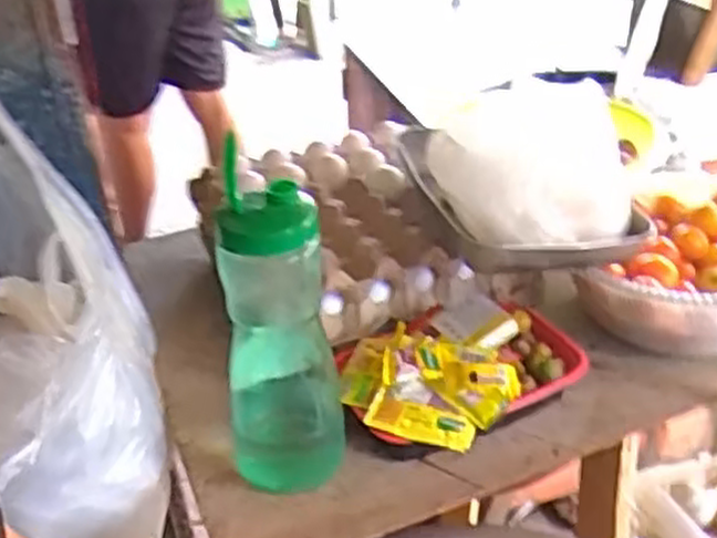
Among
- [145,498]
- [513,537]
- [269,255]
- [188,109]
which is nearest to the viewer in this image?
[269,255]

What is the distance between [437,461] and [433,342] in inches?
3.91

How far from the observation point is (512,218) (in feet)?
2.75

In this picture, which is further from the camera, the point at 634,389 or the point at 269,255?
the point at 634,389

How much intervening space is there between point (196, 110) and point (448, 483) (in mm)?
1730

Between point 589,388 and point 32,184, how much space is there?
509mm

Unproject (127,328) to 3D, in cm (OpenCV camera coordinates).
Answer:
(-19.7, 5.1, 76.7)

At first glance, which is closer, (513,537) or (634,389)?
(513,537)

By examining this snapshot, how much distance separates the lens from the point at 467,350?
73.6cm

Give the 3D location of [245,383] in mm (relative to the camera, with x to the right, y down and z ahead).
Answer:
(-89, 90, 695)

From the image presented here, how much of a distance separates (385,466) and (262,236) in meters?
0.24

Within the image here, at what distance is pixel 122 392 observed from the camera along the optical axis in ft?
2.37

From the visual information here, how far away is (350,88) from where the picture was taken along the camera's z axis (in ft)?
6.67

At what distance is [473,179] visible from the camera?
0.81 meters

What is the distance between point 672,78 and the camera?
3.812 ft

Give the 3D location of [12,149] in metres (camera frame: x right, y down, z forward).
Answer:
(-0.285, -0.099, 0.748)

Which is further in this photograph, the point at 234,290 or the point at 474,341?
the point at 474,341

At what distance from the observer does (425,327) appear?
2.604 feet

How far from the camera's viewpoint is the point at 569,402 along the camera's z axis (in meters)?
0.78

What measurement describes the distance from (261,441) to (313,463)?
5.3 cm

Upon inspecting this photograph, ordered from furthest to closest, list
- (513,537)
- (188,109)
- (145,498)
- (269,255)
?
(188,109) → (145,498) → (513,537) → (269,255)

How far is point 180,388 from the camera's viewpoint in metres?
0.86

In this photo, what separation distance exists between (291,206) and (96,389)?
0.697 ft
